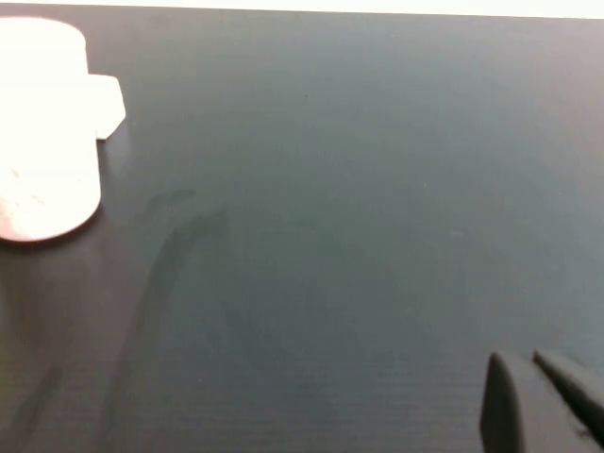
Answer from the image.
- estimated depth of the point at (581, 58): 15.5 inches
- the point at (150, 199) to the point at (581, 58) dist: 12.3 inches
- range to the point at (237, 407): 7.3 inches
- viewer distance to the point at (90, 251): 9.3 inches
